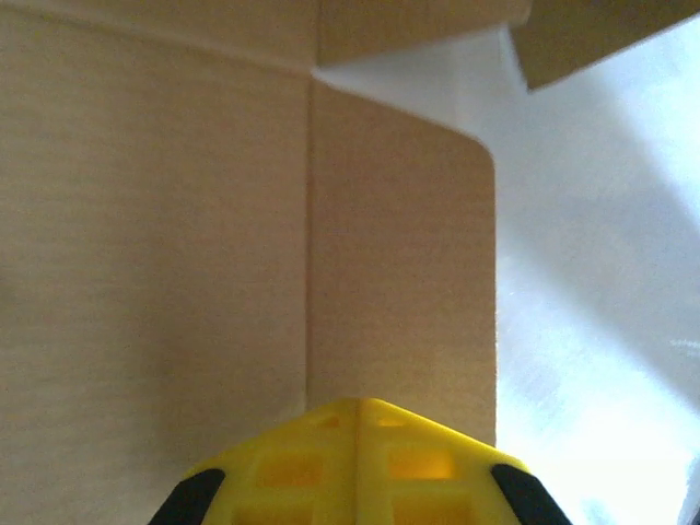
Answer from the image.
Query: From the camera, how far is point x=107, y=461?
Result: 9.0 cm
Query: Estimate the distance from the camera to point x=280, y=397.
Result: 10.6 cm
Query: am i right that point x=622, y=243 is further from camera than point x=545, y=76
Reply YES or NO.
Result: YES
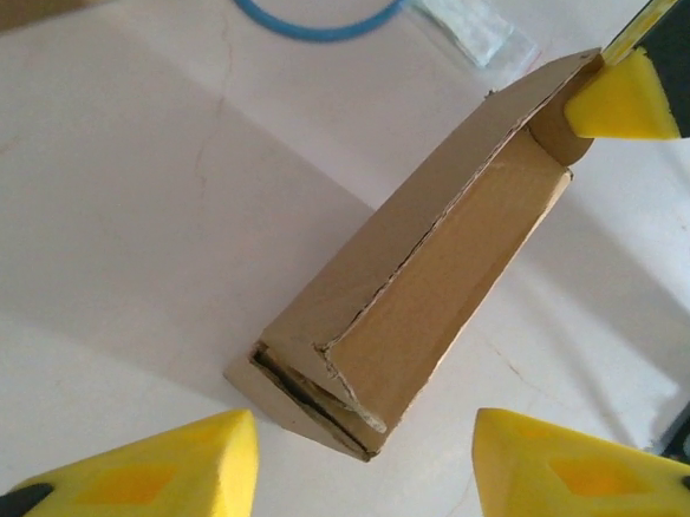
Query: From the camera, how far is point x=681, y=157?
Result: 46.2 cm
Query: Estimate the distance from the camera to point x=414, y=449.
Result: 30.3 cm
Query: am i right that point x=398, y=39 is further from camera than point x=128, y=240
Reply YES or NO.
Result: YES
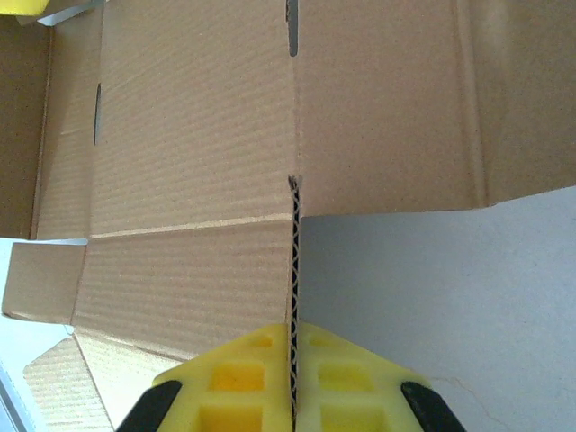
Query: From the camera, how far is point x=27, y=301?
Result: 20.3 cm
Query: Estimate the distance from the camera to point x=467, y=48.
Result: 9.6 cm
Query: am i right that point x=253, y=130 is further from camera than point x=83, y=33
Reply YES or NO.
Result: NO
